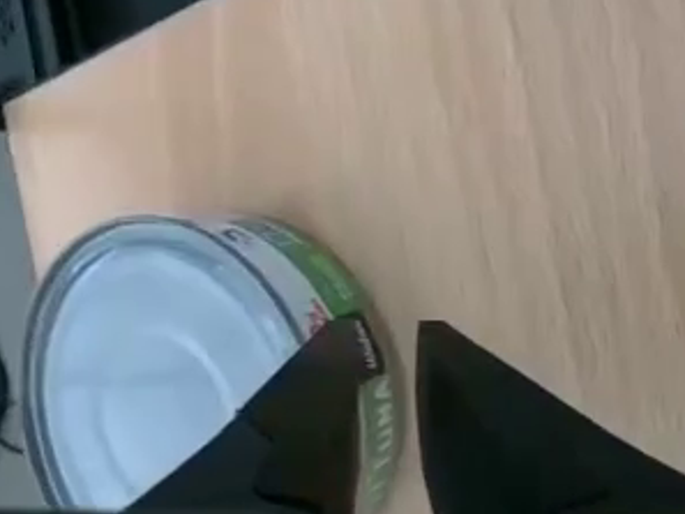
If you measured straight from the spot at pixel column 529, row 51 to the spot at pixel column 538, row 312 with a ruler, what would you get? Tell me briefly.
Somewhere around 1.9 inches.
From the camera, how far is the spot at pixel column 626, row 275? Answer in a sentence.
I'd estimate 5.1 inches.
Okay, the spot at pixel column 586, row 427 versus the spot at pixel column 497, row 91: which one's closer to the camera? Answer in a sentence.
The spot at pixel column 586, row 427 is in front.
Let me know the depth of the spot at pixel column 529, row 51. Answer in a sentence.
It's about 5.3 inches away.
